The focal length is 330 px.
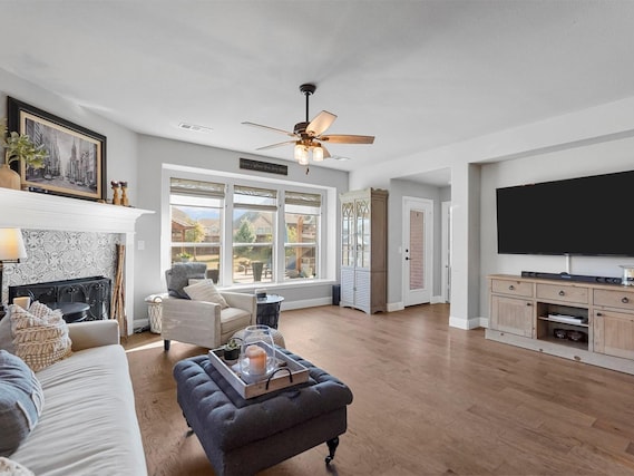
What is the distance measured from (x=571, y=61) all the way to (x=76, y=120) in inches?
184

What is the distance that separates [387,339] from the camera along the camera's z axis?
4.10m

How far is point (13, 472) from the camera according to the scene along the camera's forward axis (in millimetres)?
897

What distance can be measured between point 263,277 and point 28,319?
394 centimetres

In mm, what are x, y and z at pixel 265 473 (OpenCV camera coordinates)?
(-278, 1280, 1775)

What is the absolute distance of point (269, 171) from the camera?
218 inches

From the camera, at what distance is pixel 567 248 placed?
373 cm

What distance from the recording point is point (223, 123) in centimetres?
393

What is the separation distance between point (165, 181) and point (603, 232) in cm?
558

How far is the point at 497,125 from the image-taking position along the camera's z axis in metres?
3.92

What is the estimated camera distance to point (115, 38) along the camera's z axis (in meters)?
2.31

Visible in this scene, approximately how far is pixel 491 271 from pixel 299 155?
11.1 ft

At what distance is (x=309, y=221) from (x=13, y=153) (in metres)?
4.42

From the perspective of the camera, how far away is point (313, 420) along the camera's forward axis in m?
1.68

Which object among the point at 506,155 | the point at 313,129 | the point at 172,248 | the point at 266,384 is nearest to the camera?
the point at 266,384

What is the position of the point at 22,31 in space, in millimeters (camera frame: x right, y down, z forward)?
(-2030, -1424, 2269)

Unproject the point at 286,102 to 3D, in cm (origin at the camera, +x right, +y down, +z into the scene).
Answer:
(-30, -137, 328)

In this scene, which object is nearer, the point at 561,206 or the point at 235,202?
the point at 561,206

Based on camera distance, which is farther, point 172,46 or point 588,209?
point 588,209

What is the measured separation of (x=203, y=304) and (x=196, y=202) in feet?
7.71

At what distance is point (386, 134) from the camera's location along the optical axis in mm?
4281

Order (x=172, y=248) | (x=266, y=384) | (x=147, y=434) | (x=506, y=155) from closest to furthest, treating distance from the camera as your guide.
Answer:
(x=266, y=384) → (x=147, y=434) → (x=506, y=155) → (x=172, y=248)

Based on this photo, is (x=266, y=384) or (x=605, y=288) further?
(x=605, y=288)
